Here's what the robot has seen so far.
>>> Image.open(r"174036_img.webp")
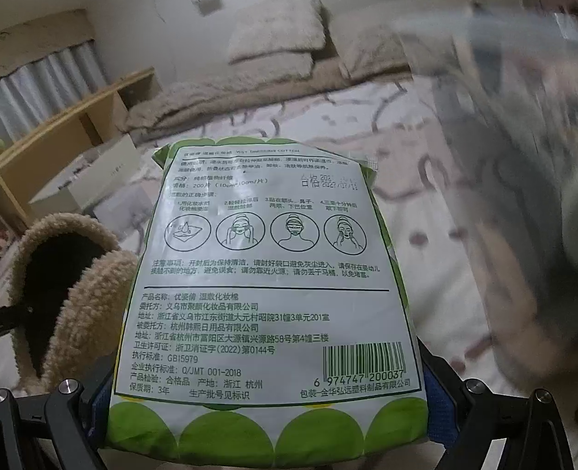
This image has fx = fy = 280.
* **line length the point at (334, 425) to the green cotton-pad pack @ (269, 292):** 48 mm
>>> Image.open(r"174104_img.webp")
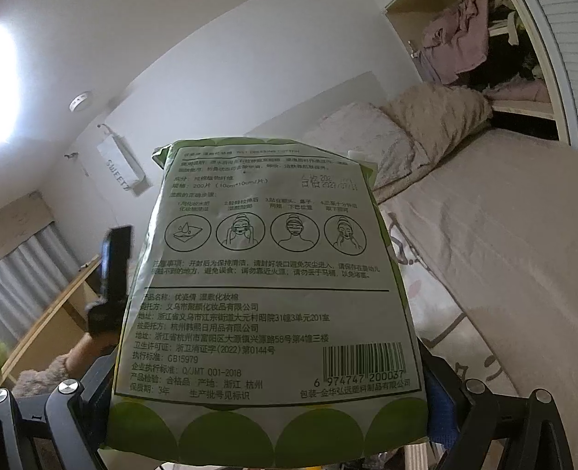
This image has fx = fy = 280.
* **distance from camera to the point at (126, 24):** 642 mm
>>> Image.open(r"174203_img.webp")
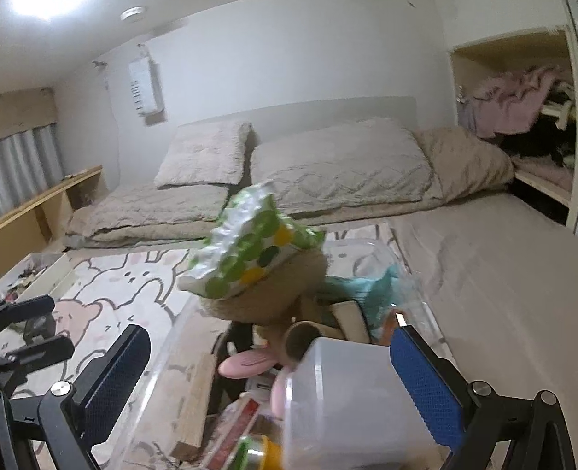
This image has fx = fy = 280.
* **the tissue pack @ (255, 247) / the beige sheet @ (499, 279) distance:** 575 mm
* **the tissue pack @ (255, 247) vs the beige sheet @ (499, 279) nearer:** the tissue pack
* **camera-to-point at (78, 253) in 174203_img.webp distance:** 1018 mm
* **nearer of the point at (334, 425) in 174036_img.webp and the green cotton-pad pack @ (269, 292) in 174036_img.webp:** the point at (334, 425) in 174036_img.webp
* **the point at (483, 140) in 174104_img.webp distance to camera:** 768 mm
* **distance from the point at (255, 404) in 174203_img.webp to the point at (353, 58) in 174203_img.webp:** 1334 mm
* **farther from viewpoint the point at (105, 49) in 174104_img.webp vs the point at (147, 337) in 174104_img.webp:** the point at (105, 49) in 174104_img.webp
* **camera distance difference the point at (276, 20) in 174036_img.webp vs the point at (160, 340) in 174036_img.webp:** 774 mm
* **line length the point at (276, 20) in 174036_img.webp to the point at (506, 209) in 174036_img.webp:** 1071 mm
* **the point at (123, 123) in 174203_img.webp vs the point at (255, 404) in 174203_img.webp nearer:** the point at (255, 404) in 174203_img.webp
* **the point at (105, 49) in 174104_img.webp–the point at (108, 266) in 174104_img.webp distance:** 953 mm
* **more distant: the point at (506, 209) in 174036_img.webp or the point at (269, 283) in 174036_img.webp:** the point at (506, 209) in 174036_img.webp
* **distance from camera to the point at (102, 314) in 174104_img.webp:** 228 mm
